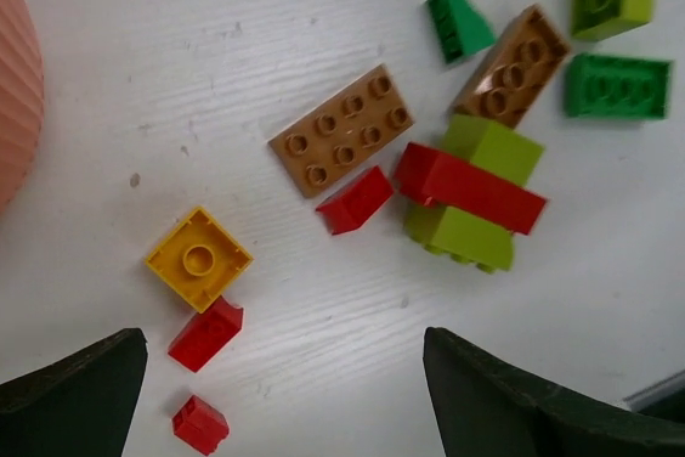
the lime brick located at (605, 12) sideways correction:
Right by 16 cm
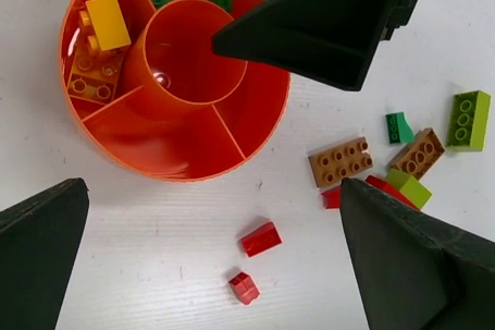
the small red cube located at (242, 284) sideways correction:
Right by 2 cm
